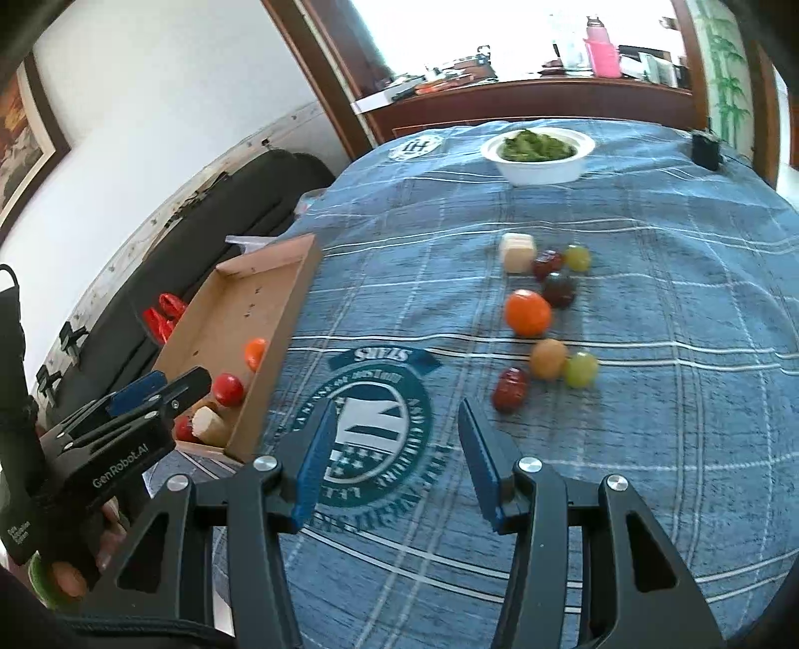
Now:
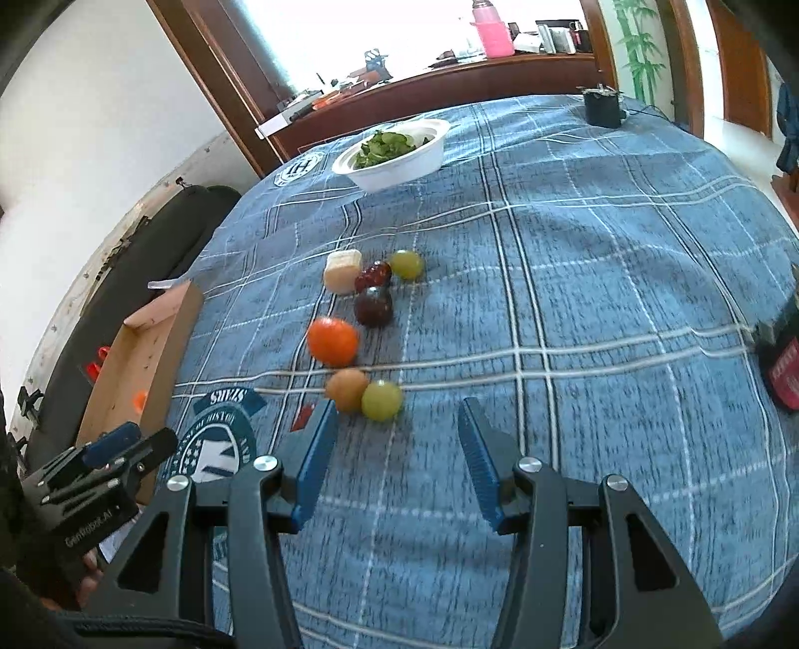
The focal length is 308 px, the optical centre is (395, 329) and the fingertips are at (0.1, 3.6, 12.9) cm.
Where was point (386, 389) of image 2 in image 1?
[587, 361]
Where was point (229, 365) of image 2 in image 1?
[380, 323]
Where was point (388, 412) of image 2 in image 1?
[586, 380]
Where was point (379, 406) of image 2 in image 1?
[579, 375]
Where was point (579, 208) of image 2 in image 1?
[698, 241]
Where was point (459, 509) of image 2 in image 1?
[642, 464]
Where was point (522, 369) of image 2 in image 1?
[678, 358]
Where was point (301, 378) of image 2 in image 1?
[483, 344]
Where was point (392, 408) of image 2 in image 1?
[590, 378]
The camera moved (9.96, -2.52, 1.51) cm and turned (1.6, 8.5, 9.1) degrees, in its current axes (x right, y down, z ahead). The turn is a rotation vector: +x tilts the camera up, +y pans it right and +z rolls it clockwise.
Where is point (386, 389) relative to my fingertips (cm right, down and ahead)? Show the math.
Match in image 1: (587, 361)
Lens distortion: too large to triangulate
Depth ≈ 15.9 cm
Right of the camera = (x - centre x) × depth / focal length = (386 - 395) × 15.9 / 308 = -0.5 cm
Down from the camera = (y - centre y) × depth / focal length = (389 - 329) × 15.9 / 308 = 3.1 cm
From the fingertips = (right, down, depth) - fingertips = (-0.5, 3.1, 15.9) - (0.1, 3.6, 12.9) = (-0.6, -0.5, 3.0) cm
If I closed now, would that point be between the fingertips? no
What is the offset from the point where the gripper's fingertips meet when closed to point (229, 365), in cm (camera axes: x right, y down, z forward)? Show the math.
Match in image 1: (380, 323)
Lens distortion: too large to triangulate
Depth ≈ 25.5 cm
Right of the camera ≈ -15.5 cm
Down from the camera ≈ 3.4 cm
From the fingertips = (right, down, depth) - fingertips = (-15.5, 3.4, 25.5) - (0.1, 3.6, 12.9) = (-15.6, -0.2, 12.6) cm
If I closed now, would that point be between the fingertips? no
